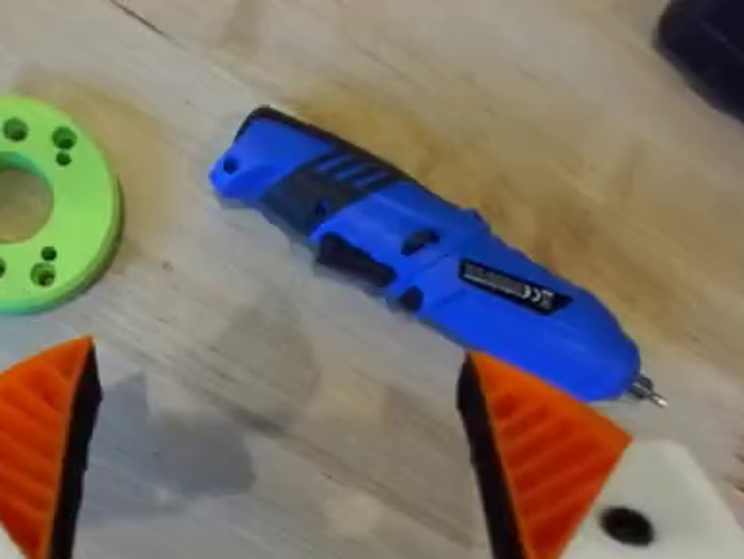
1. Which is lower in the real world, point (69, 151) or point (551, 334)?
Point (69, 151)
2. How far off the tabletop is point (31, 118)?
1.9 cm
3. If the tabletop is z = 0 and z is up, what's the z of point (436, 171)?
0.0 cm
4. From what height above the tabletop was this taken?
30.8 cm
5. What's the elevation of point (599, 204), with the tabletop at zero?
0.0 cm
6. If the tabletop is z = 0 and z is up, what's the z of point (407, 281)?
3.8 cm
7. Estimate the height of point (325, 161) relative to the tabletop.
4.0 cm
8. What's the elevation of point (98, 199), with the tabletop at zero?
2.0 cm
